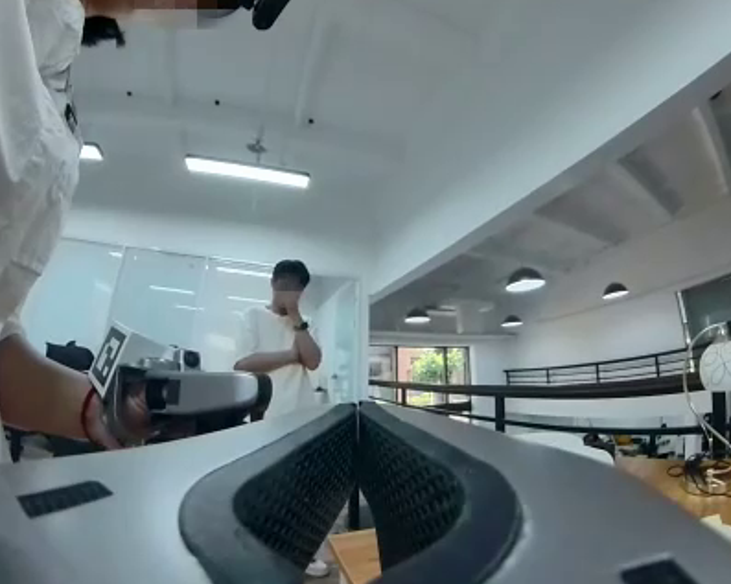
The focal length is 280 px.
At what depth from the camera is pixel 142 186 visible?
302.2cm

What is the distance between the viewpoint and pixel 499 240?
5.035 meters

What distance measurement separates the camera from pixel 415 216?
3008 millimetres

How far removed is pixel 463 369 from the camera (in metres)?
7.383

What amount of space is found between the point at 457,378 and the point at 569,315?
128.51 inches

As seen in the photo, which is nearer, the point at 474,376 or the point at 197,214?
the point at 197,214

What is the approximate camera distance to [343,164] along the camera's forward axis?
10.986ft

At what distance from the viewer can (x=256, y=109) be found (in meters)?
2.573

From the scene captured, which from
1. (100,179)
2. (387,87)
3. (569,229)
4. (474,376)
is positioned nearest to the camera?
(387,87)

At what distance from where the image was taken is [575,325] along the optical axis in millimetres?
5815

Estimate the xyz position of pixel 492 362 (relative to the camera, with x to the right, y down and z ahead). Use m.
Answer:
(3.538, 1.988, 7.391)

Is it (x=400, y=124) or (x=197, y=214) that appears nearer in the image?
(x=400, y=124)

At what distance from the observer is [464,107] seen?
220.6cm

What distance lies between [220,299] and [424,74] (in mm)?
3416

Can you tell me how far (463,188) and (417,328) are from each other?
479.5cm

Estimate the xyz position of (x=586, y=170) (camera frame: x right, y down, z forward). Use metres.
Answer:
(1.302, -0.680, 1.296)

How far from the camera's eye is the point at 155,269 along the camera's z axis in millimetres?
2953

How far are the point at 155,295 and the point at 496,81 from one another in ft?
13.832

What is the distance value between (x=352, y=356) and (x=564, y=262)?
549.3cm

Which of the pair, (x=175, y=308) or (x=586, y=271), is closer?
(x=175, y=308)

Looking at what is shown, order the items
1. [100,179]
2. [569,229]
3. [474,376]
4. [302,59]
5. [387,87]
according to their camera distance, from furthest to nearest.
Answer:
1. [474,376]
2. [569,229]
3. [100,179]
4. [387,87]
5. [302,59]

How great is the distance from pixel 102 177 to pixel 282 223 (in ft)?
9.124

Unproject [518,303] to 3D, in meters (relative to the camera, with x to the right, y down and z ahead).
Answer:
(4.252, 0.358, 7.266)
